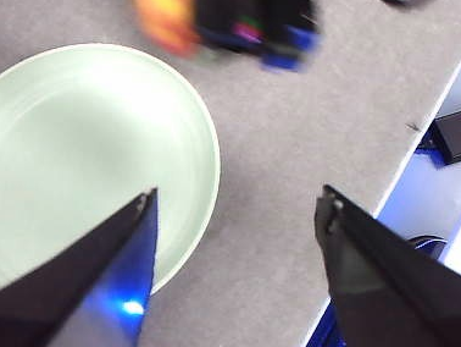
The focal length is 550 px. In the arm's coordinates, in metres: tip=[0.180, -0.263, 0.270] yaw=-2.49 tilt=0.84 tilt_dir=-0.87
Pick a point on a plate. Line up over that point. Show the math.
Plate: at (87, 126)
Where the gripper would land: (264, 317)
Offset right in the picture: about -0.132 m
Offset up in the picture: about 0.137 m
Picture right, in the arm's axes = (cos(yaw), sin(yaw)) = (cos(-2.49), sin(-2.49)) = (-0.795, -0.606)
Picture up, in the arm's axes = (-sin(yaw), cos(yaw)) = (0.606, -0.795)
Move = offset right * picture right + offset up * picture up = -0.132 * (-0.795, -0.606) + 0.137 * (0.606, -0.795) = (0.188, -0.029) m
New position = tip + move = (0.180, -0.263) + (0.188, -0.029) = (0.368, -0.292) m
Distance to move = sqrt(0.188^2 + (-0.029)^2) = 0.190 m
Lined up before the move (within 0.02 m)? 0.190 >= 0.02, so no
